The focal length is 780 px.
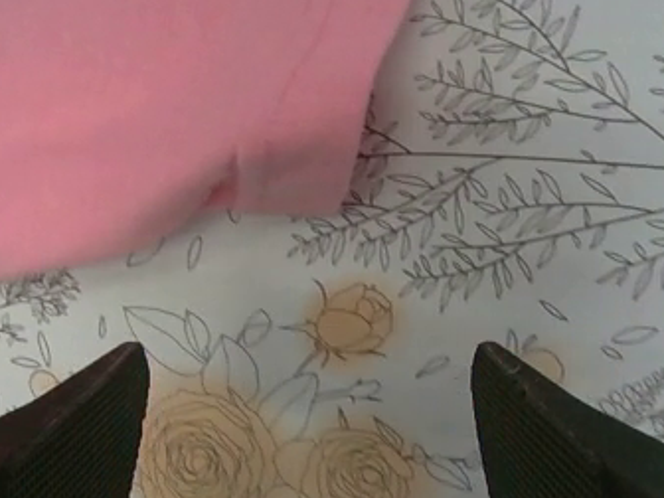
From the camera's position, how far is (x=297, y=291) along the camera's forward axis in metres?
0.188

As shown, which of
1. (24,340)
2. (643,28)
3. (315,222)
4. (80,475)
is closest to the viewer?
(80,475)

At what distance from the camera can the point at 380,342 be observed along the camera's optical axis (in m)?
0.185

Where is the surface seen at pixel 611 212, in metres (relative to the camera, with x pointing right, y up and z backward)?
(0.061, 0.008, -0.170)

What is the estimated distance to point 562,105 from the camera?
170 millimetres

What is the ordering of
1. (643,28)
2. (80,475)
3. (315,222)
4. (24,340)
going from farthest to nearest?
(24,340)
(315,222)
(643,28)
(80,475)

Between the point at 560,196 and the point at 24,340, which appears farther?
the point at 24,340

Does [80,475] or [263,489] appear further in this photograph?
[263,489]

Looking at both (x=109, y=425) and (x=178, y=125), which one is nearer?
(x=109, y=425)

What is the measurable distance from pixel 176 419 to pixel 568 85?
125 millimetres

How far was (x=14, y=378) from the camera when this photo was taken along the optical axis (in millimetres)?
209

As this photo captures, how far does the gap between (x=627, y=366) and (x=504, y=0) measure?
85 millimetres

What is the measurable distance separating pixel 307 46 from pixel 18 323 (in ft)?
0.350

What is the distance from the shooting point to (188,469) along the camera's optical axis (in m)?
0.201

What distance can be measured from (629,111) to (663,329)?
4.8 centimetres

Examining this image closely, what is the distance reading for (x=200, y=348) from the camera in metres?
0.196

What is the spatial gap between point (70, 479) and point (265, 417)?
0.310 feet

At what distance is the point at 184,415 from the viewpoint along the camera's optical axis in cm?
19.9

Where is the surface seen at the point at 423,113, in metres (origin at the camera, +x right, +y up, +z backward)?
(0.021, 0.030, -0.176)

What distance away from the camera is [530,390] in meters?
0.116

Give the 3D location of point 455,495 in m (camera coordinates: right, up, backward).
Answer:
(0.030, -0.059, -0.186)

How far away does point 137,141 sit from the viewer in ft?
0.631

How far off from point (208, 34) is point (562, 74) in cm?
8.2
